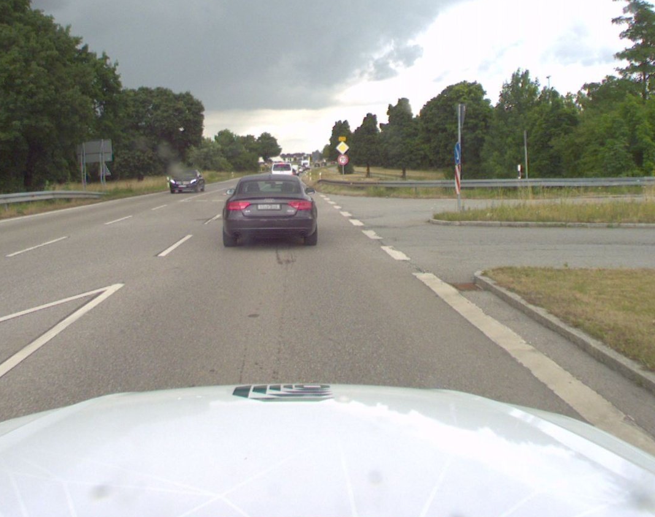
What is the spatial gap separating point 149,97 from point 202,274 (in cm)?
5603

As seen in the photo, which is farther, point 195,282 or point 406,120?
point 406,120

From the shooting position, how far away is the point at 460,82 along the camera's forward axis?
55655mm

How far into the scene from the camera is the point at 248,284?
7.86m

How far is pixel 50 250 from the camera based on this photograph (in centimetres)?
1114

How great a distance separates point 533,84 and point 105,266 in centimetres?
4242

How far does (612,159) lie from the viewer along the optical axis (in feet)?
89.8

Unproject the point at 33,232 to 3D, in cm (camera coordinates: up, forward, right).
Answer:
(62, 1417, -729)

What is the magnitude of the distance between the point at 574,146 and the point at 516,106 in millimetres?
15135

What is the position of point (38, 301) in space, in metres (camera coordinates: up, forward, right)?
(-0.50, 6.81, -3.38)

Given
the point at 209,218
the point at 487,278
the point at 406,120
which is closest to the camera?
the point at 487,278

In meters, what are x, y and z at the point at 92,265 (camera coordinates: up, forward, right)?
(-0.11, 9.32, -3.77)

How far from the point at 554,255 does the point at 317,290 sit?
470 centimetres

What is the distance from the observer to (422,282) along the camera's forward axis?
793 cm

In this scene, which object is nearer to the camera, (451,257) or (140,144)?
(451,257)

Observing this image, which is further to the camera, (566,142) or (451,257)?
(566,142)

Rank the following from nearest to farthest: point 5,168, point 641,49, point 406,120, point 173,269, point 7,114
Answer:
point 173,269, point 7,114, point 5,168, point 641,49, point 406,120

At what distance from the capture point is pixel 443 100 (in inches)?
2136

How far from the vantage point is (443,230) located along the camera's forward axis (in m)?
14.2

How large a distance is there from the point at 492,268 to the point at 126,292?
4.75 m

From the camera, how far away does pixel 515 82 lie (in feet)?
156

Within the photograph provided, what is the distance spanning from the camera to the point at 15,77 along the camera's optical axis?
23727 mm

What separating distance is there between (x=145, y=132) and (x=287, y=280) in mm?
54276
